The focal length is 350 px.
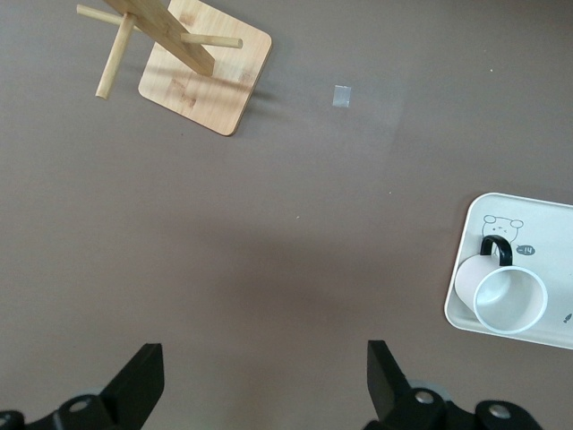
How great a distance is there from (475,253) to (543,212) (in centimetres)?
11.5

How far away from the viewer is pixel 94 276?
58.0 cm

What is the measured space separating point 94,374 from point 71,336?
0.257ft

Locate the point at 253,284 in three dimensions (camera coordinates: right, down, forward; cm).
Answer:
(-5.7, 10.6, 56.2)

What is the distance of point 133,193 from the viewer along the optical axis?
0.554m

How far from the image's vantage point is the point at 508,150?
50.7 cm

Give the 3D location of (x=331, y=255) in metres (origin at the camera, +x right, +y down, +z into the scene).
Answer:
(0.067, 0.058, 0.547)

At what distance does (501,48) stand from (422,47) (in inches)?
4.36

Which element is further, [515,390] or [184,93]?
[515,390]

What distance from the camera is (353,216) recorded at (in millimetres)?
536

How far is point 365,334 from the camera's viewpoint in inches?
22.12

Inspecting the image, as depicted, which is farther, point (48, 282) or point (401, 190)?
point (48, 282)

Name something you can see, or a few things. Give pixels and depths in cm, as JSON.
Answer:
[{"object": "tray", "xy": [555, 268], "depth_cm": 52.7}]

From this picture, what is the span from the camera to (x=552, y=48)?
1.585 feet

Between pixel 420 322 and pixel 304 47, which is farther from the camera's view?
pixel 420 322

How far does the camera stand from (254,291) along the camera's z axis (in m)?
0.564

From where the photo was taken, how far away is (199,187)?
1.791 feet

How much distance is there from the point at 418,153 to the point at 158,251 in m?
0.437
